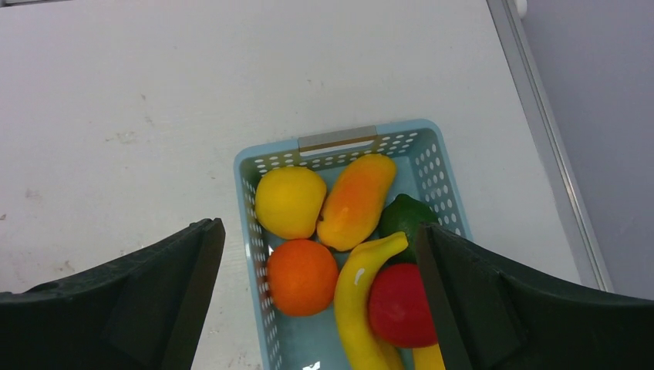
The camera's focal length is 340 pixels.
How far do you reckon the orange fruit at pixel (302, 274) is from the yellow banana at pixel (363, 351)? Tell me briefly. That's roughly 3.5 inches.
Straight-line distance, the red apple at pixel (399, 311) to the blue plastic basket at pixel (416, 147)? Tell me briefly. approx 7.2 inches
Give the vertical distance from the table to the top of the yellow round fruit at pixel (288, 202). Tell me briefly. Its top is 2.8 inches up.
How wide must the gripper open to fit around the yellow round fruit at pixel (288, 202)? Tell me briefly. Somewhere near 2.6 inches.
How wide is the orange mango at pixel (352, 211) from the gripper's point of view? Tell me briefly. My estimate is 2.2 inches.
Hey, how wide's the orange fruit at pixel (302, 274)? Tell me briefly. Somewhere near 2.7 inches.
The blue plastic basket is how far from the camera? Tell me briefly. About 15.1 inches.
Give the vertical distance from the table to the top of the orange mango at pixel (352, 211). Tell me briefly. Its top is 2.3 inches up.
